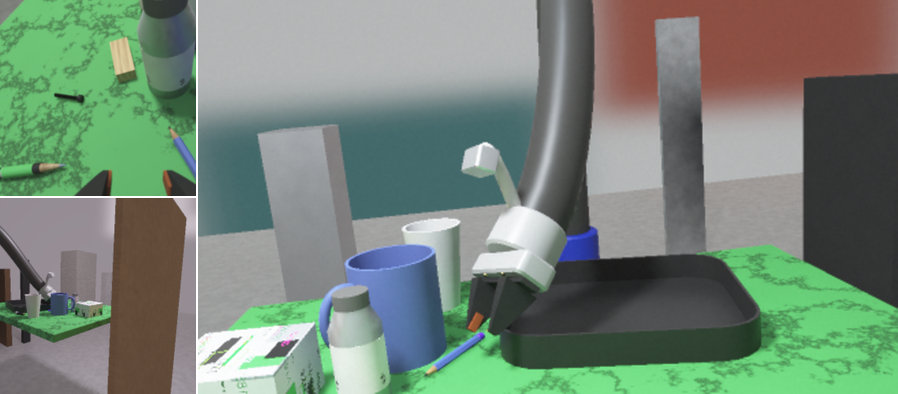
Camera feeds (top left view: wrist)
1. So if I just push forward from here, do I pass within 2 inches of the block at (123, 60)? True or false?
false
2. How big is the gap between the gripper tips and the pencil at (194, 168) (inches)? Digits only.
2.1
3. Which way and how far, horizontally and vertically, to line the fingers up with the bottle at (168, 46) (inches)?
0.9 to the right, 3.3 up
4. To center the bolt at (70, 97) on the gripper's axis, what sideways and vertical motion is required (inches)?
2.7 to the left, 1.3 up
5. How far to go forward till I'm level with the pen at (9, 171) (inches)? Digits only.
2.0
6. In order to align with the pen at (9, 171), should the arm translate left or right?
left
7. Along the gripper's pointing direction, how far is the fingertip plane from the bottle at (168, 46) (inches)? Digits only.
1.2
